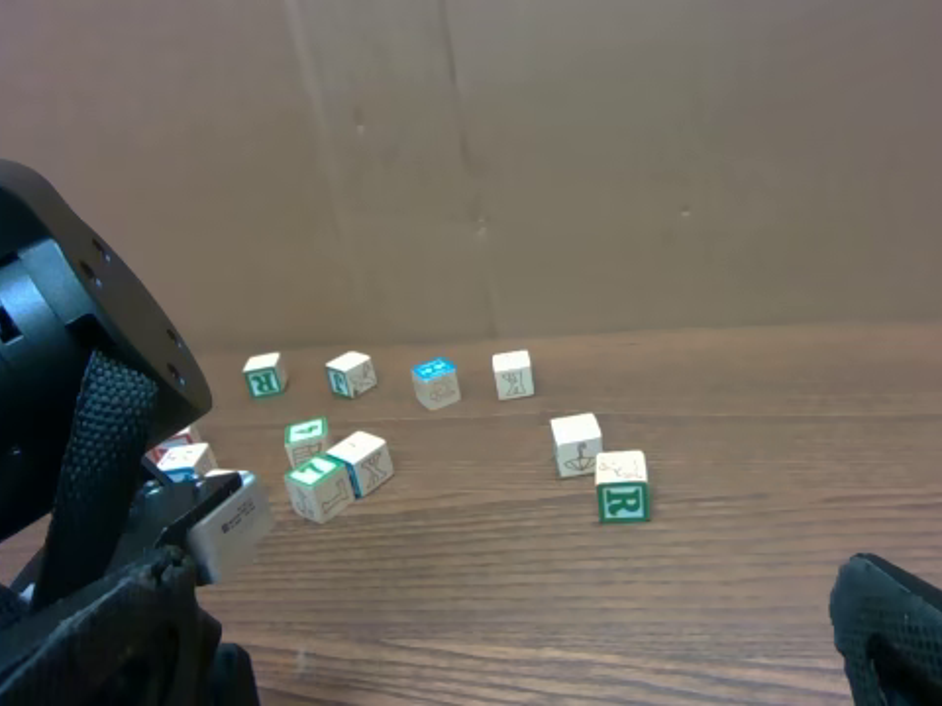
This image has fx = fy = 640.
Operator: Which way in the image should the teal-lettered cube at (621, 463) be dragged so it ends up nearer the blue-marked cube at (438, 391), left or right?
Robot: Left.
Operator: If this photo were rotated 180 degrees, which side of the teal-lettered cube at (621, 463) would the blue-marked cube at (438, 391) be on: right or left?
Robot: Right.
